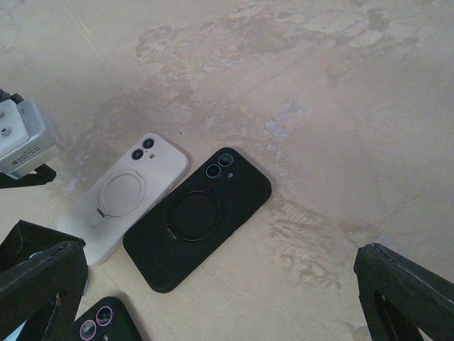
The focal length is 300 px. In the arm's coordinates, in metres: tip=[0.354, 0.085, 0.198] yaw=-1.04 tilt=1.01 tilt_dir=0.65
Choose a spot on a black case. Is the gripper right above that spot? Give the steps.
Black case: pixel (167, 243)
Going straight down, the gripper lands at: (262, 307)
Error right in the image ~ -0.086 m
Error up in the image ~ 0.055 m
Image right, in the arm's axes = (cos(yaw), sin(yaw)) = (cos(-1.04), sin(-1.04)) = (0.506, -0.862)
Image up, in the arm's axes = (-sin(yaw), cos(yaw)) = (0.862, 0.506)
Move = error right * image right + error up * image up = -0.086 * (0.506, -0.862) + 0.055 * (0.862, 0.506) = (0.004, 0.102) m
Goal = tip + move = (0.354, 0.085) + (0.004, 0.102) = (0.358, 0.187) m
Distance to move = sqrt(0.004**2 + 0.102**2) = 0.102 m
Lined up (within 0.02 m)? 0.102 >= 0.02, so no
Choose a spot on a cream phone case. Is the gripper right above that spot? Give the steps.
Cream phone case: pixel (149, 170)
Going straight down, the gripper lands at: (262, 307)
Error right in the image ~ -0.115 m
Error up in the image ~ 0.137 m
Image right, in the arm's axes = (cos(yaw), sin(yaw)) = (cos(-1.04), sin(-1.04)) = (0.506, -0.862)
Image up, in the arm's axes = (-sin(yaw), cos(yaw)) = (0.862, 0.506)
Move = error right * image right + error up * image up = -0.115 * (0.506, -0.862) + 0.137 * (0.862, 0.506) = (0.060, 0.168) m
Goal = tip + move = (0.354, 0.085) + (0.060, 0.168) = (0.414, 0.253) m
Distance to move = sqrt(0.060**2 + 0.168**2) = 0.178 m
Lined up (within 0.02 m)? 0.178 >= 0.02, so no
